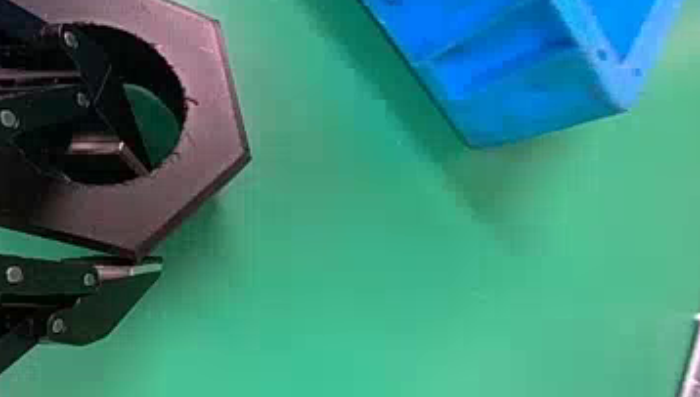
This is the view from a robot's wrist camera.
measured depth of point x=8, y=251: 16.2 cm
point x=309, y=368 depth from viewpoint: 22.8 cm
depth to point x=313, y=135: 24.6 cm
point x=317, y=372 compared to point x=358, y=87, nearer: point x=317, y=372
point x=446, y=104 ↔ point x=313, y=135 distance: 9.9 cm
est. distance point x=464, y=235 to point x=358, y=87: 12.7 cm
point x=464, y=235 camera range: 30.1 cm
